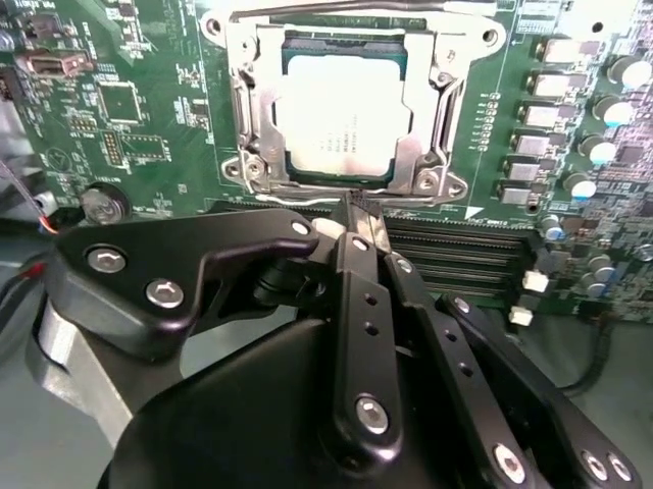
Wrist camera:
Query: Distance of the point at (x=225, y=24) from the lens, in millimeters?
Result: 138
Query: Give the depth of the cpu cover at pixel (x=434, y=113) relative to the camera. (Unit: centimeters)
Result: 14.3
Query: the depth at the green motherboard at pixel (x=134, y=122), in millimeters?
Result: 169
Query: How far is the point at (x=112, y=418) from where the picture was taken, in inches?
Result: 2.5
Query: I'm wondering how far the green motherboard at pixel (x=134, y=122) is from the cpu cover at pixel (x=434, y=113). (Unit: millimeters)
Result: 122
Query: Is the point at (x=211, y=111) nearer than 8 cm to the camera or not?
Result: no
